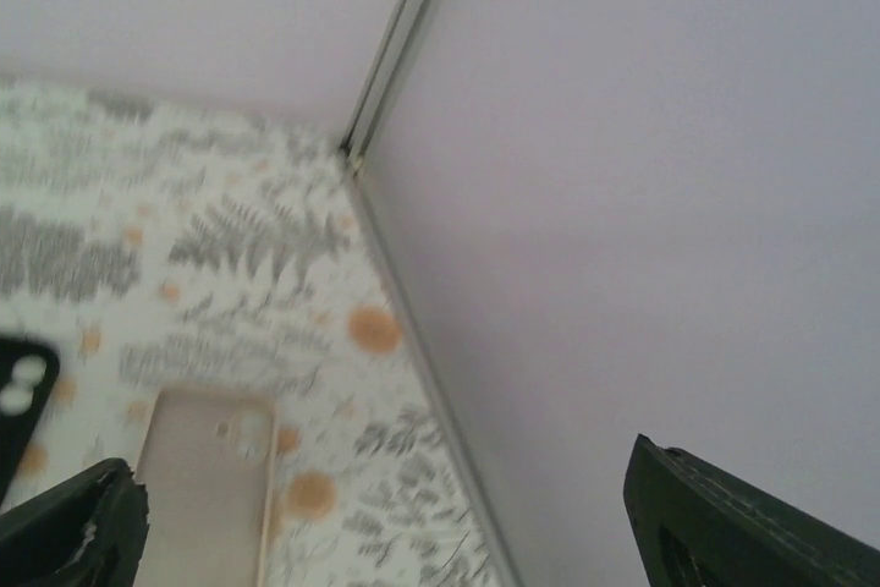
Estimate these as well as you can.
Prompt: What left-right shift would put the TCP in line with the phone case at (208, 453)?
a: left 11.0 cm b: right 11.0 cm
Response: a

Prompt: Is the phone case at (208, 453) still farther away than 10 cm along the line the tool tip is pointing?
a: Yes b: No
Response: a

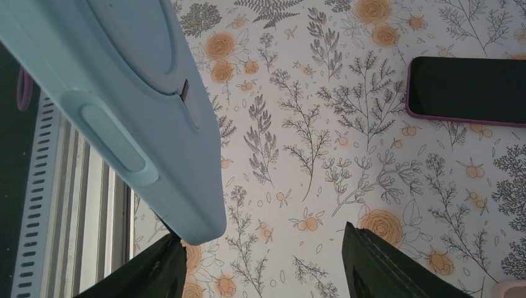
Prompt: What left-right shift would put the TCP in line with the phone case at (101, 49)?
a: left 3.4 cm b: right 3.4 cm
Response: a

